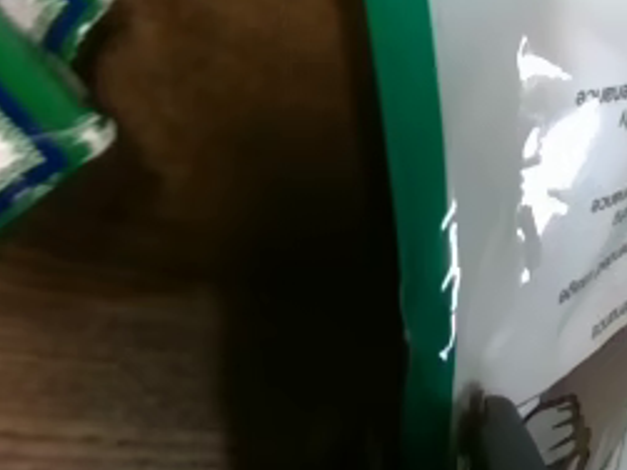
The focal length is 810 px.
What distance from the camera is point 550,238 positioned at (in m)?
0.10

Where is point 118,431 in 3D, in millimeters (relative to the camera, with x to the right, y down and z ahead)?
(-25, 25, 114)

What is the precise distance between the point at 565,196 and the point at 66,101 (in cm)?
5.9

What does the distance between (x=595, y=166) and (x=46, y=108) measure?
0.211 feet

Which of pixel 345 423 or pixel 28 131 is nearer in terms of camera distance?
pixel 28 131

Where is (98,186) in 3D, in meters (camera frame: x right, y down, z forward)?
(-0.025, -0.006, 0.101)

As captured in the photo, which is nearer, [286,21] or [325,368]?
[286,21]

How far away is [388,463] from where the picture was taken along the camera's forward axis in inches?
3.13

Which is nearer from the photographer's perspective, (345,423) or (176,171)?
(176,171)

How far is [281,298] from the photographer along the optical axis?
118 millimetres

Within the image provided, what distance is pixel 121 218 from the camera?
4.07 inches

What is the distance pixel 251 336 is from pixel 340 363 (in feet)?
0.06

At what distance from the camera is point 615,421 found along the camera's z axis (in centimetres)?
12.5

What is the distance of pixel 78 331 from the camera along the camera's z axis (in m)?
0.11

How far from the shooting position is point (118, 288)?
0.349 feet

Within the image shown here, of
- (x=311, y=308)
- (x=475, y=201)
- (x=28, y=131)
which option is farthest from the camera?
(x=311, y=308)

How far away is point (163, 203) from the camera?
105 mm

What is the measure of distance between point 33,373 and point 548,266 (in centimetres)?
6.4

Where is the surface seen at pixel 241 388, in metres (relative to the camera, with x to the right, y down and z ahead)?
(-0.010, 0.021, 0.120)

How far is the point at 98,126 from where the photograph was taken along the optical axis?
7.5cm

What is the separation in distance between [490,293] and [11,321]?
56mm

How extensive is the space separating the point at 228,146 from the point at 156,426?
0.129ft

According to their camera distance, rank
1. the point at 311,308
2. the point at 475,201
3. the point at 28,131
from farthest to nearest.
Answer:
the point at 311,308
the point at 475,201
the point at 28,131
